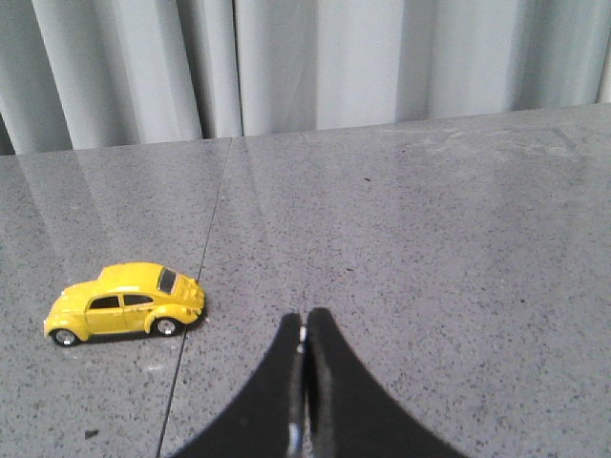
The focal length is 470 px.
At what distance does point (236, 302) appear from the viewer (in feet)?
1.161

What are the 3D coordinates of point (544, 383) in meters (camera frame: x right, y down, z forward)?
(0.138, 0.094, 0.270)

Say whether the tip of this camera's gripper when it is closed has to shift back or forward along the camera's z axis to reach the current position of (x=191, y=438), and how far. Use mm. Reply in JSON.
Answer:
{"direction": "forward", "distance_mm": 139}

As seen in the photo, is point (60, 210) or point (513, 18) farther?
point (513, 18)

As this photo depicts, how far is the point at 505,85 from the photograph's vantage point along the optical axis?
2.241 feet

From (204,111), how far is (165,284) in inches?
16.68

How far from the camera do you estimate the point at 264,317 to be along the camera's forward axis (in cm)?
33.6

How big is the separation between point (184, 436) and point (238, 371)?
50mm

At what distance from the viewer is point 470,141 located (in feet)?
1.986

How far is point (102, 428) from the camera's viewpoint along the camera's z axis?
265 millimetres

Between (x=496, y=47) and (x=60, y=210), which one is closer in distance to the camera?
(x=60, y=210)

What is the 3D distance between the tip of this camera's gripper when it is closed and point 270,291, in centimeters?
24.9

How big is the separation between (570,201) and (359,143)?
26.6cm

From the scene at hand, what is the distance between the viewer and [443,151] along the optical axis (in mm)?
586

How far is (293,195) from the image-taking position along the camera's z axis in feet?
1.668

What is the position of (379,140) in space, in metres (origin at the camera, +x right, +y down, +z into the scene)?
(0.103, -0.104, 0.631)

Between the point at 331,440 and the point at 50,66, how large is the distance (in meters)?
0.770

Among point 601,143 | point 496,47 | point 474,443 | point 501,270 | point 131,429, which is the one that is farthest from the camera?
point 496,47

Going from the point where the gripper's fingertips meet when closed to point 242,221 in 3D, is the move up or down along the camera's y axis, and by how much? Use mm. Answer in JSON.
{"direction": "up", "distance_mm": 28}

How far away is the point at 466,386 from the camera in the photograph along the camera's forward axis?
272 mm

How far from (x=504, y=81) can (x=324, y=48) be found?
10.36 inches

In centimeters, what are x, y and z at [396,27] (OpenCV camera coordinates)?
(12.6, -25.5, 63.2)

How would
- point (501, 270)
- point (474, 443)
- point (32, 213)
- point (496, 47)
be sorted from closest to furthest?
point (474, 443)
point (501, 270)
point (32, 213)
point (496, 47)

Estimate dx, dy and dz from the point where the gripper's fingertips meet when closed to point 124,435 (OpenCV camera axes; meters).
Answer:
(-0.101, 0.088, 0.144)

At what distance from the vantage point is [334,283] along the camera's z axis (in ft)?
1.197

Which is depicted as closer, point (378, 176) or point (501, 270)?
point (501, 270)

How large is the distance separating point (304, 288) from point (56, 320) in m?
0.173
